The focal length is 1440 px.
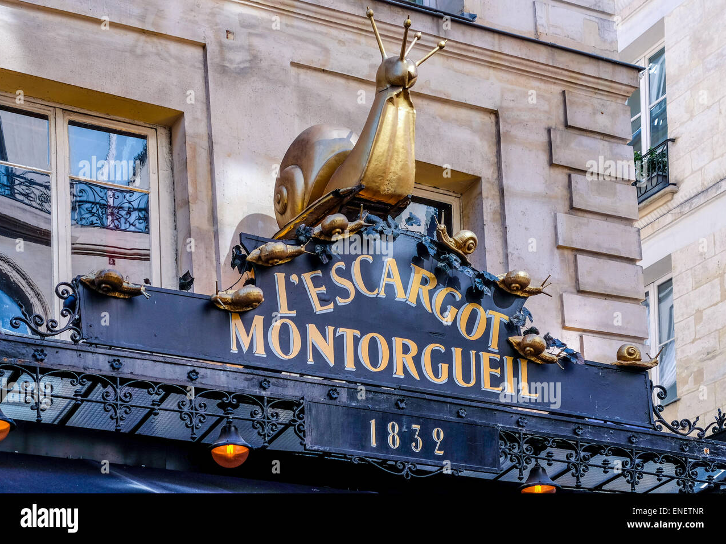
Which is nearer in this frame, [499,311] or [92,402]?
[92,402]

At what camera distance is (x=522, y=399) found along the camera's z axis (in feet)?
34.5

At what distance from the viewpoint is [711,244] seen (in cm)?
1761

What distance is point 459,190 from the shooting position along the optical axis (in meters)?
12.6

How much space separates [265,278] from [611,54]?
5219 mm

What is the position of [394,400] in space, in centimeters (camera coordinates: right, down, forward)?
(21, 87, 969)

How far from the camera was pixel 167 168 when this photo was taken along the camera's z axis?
11249mm

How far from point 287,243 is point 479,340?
5.38 feet

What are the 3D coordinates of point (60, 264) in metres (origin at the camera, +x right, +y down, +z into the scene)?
(-2.20, -0.05, 10.48)

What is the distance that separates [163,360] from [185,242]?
6.66ft

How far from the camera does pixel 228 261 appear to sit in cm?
1081

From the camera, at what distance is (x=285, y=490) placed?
384 inches

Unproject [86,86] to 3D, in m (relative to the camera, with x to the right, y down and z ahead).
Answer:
(-2.08, -1.40, 10.82)

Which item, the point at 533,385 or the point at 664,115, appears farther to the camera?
the point at 664,115

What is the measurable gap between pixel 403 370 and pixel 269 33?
3284 mm

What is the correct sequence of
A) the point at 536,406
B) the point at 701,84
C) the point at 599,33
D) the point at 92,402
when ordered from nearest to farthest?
1. the point at 92,402
2. the point at 536,406
3. the point at 599,33
4. the point at 701,84

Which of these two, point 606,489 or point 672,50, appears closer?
point 606,489

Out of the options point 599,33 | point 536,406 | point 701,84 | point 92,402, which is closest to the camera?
point 92,402

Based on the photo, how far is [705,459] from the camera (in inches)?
425

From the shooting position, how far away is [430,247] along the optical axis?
34.7 ft

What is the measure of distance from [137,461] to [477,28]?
5198 mm

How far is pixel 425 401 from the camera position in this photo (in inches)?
388

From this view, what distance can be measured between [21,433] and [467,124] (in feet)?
16.4
